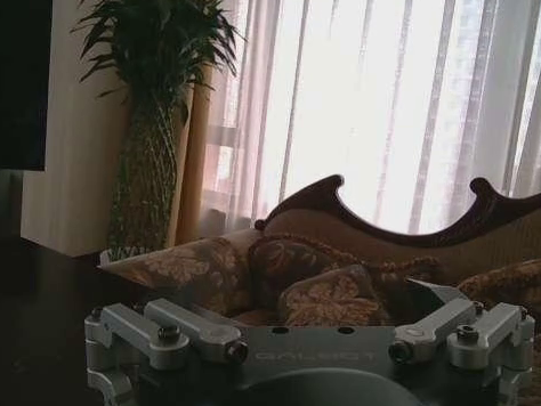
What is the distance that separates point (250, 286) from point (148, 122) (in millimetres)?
956

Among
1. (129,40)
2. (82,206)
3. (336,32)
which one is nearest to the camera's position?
(129,40)

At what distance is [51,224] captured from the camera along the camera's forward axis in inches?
104.45

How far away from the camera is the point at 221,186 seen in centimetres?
283.9

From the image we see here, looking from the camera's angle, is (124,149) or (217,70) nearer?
(124,149)

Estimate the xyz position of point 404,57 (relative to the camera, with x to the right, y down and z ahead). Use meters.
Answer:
(0.669, -0.727, 2.179)

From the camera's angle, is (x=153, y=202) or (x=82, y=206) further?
(x=82, y=206)

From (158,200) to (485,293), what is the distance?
155.3cm

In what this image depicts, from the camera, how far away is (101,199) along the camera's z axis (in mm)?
2924

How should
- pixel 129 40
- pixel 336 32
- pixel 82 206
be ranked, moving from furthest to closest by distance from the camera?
1. pixel 82 206
2. pixel 336 32
3. pixel 129 40

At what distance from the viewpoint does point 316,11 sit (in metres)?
2.383

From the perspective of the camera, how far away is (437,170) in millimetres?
2152

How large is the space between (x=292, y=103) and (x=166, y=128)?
29.86 inches

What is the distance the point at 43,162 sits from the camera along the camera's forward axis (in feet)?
7.438

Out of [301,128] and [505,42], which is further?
[301,128]

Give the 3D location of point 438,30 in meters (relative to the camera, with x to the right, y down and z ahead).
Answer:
(0.810, -0.833, 2.089)

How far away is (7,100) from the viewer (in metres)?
2.146

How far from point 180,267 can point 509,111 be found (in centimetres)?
159.7

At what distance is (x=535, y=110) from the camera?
76.07 inches

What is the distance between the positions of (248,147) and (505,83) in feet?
4.629

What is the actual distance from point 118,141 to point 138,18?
4.007 feet

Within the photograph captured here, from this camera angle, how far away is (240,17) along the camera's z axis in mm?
2635

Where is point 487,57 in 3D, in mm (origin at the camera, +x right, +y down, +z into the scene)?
(1003, -672, 2000)
